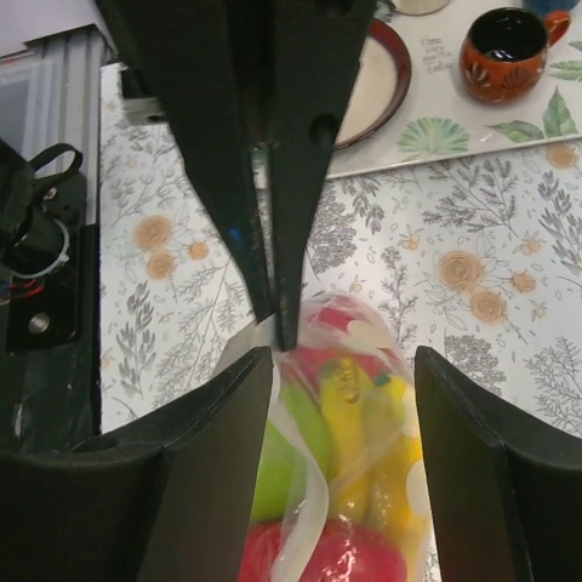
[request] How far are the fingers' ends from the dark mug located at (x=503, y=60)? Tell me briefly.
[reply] The separation between the fingertips and the dark mug located at (x=503, y=60) measures 0.440m.
